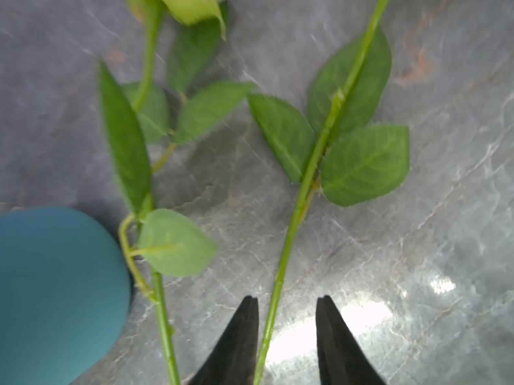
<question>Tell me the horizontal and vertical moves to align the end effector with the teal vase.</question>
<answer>Roughly 0.106 m left and 0.007 m up.</answer>
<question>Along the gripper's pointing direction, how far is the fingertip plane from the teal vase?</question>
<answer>Approx. 0.006 m.</answer>
